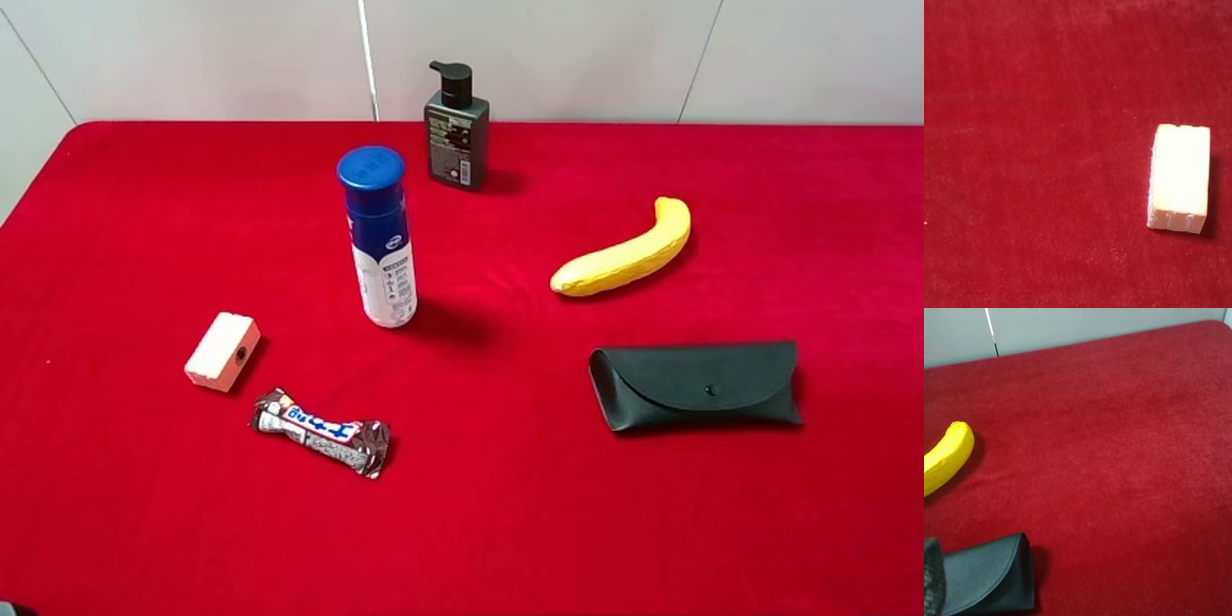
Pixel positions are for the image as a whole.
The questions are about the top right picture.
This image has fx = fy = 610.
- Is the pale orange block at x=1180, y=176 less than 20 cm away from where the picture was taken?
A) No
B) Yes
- A
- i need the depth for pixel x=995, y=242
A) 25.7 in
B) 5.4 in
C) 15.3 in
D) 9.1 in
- C
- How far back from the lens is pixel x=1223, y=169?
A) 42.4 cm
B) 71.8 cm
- A
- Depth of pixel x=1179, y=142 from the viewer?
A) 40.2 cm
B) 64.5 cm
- A
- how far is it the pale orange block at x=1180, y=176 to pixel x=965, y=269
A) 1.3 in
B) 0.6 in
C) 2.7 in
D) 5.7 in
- D
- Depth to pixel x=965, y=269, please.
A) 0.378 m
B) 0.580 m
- A
